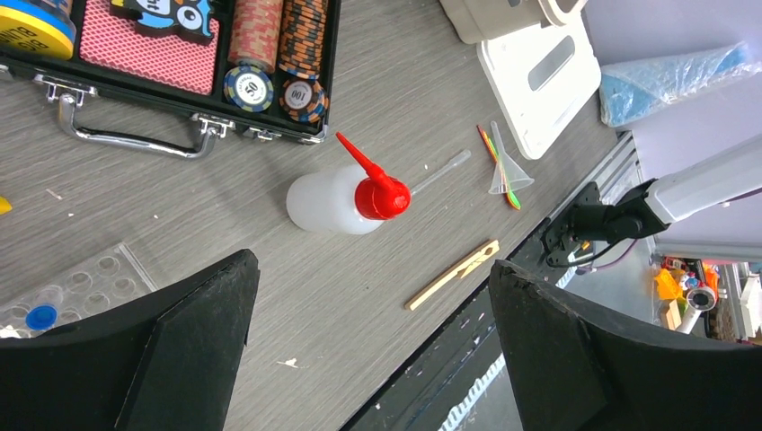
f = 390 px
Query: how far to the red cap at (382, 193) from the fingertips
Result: 5.3 in.
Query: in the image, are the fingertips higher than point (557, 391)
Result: Yes.
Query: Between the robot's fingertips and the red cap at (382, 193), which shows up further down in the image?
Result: The robot's fingertips.
